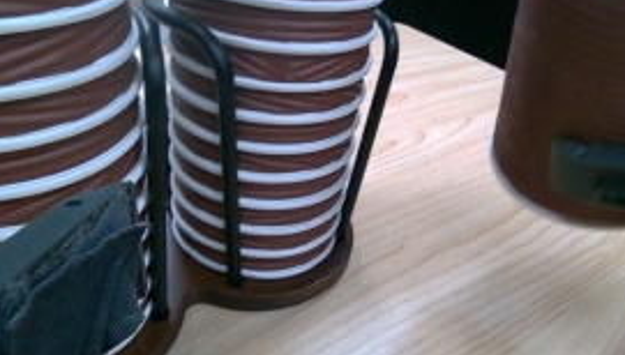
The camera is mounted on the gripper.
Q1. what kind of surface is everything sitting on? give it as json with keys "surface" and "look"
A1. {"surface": "table", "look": "light wood grain"}

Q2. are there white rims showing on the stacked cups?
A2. yes, the stacked cups have white rims.

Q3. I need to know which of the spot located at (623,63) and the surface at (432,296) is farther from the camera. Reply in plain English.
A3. The surface at (432,296).

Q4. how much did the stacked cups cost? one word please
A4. unknown

